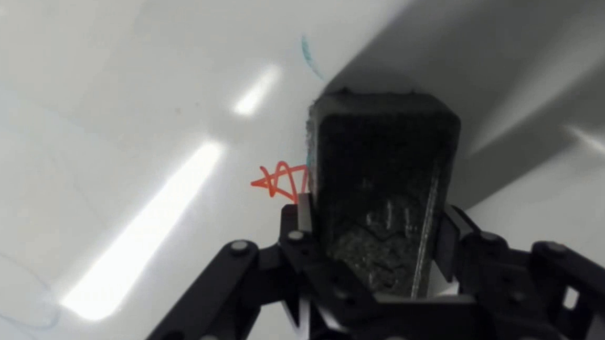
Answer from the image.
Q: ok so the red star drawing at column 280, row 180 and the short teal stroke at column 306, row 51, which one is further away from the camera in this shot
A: The red star drawing.
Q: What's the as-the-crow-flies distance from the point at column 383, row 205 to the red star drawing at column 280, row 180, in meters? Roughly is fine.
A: Around 0.06 m.
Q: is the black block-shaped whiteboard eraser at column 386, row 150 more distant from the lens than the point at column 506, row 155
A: No.
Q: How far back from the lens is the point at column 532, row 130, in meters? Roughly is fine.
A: Around 0.16 m.
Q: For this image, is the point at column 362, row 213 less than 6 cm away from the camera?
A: No.
